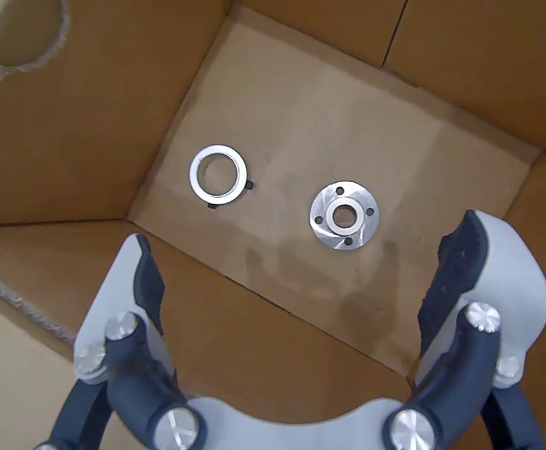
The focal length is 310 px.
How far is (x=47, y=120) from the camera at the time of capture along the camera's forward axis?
17.9cm

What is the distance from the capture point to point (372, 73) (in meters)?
0.252

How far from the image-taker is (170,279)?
228 mm

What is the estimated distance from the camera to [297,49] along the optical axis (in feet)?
0.862

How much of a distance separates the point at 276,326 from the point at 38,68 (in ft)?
0.698

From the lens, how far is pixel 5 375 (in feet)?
0.424

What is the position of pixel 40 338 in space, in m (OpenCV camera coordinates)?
(-0.095, 0.046, 0.132)

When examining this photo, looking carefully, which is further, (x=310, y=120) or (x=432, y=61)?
(x=310, y=120)

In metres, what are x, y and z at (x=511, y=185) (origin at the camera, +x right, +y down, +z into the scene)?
(0.198, -0.033, 0.233)

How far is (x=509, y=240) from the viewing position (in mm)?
80

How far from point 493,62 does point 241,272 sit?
242 mm

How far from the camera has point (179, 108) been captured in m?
0.283

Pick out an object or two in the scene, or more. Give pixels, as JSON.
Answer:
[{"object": "plain ring", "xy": [217, 175]}]

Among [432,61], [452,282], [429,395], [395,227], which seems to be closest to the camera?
[429,395]

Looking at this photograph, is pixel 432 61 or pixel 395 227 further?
pixel 395 227

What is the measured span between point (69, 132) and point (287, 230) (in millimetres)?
166

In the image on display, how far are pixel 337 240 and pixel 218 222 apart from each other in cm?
10.6

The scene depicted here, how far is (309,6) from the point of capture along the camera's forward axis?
0.711ft
